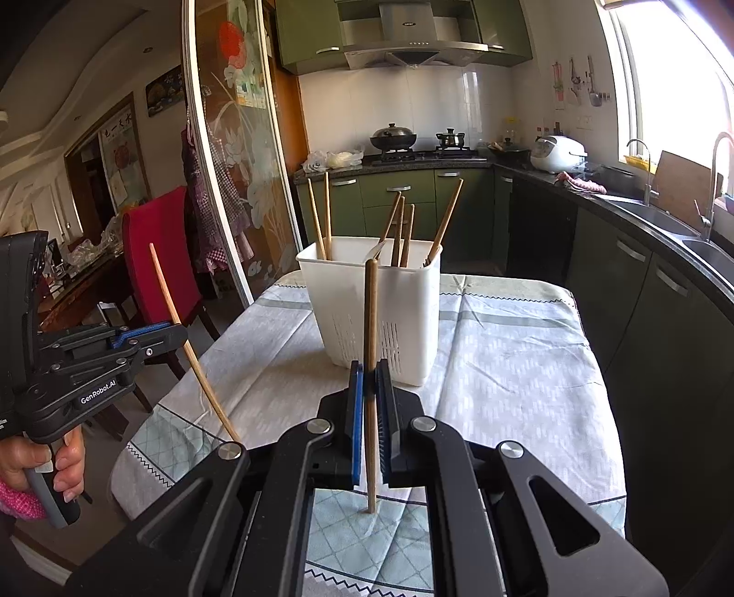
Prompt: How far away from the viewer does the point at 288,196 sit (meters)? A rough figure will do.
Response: Approx. 1.62 meters.

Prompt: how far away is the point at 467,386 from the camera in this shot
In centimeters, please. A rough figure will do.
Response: Approx. 31 centimeters.

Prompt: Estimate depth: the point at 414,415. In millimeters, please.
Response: Approx. 88 millimeters.

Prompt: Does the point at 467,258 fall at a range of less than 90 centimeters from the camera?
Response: No.

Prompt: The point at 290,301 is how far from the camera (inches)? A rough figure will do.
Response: Approx. 21 inches.

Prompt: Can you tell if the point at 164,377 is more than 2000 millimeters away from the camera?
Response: No.

